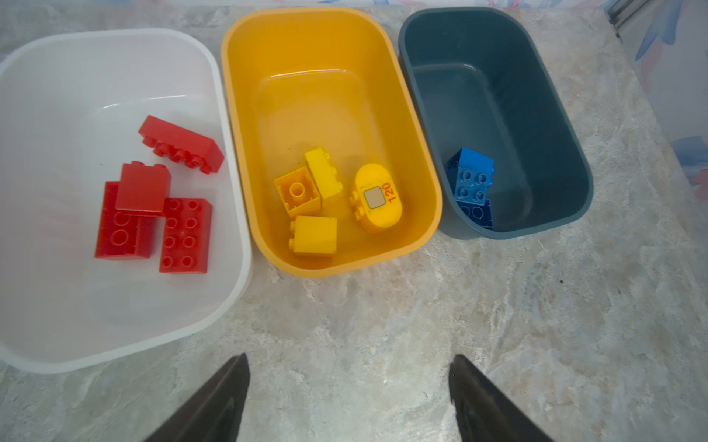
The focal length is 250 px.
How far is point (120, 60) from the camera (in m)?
0.23
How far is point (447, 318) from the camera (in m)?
0.26
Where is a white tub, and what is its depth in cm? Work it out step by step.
Pixel: (76, 306)
Opposite edges: (125, 30), (125, 355)
Size in pixels = 355 - 30 = 325 px
True size: about 24.6 cm
Depth = focal length * true size / size in pixels = 250 * 24.6 / 325 = 18.9 cm
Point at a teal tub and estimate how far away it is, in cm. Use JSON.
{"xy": [537, 96], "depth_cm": 28.1}
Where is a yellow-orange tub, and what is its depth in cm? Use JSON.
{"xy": [325, 50], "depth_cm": 28.2}
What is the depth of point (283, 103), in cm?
28.7
